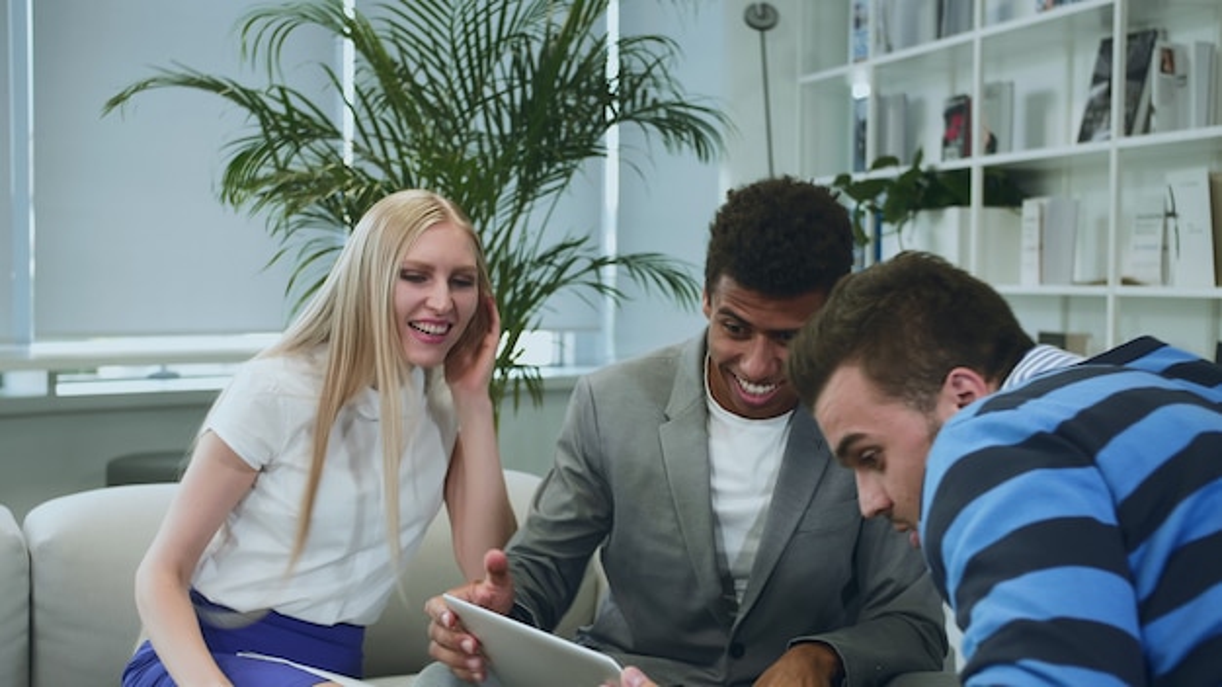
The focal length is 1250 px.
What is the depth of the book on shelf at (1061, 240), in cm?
350.6
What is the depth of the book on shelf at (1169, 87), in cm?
317.8
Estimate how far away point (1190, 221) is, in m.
3.117
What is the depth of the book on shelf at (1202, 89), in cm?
311.9
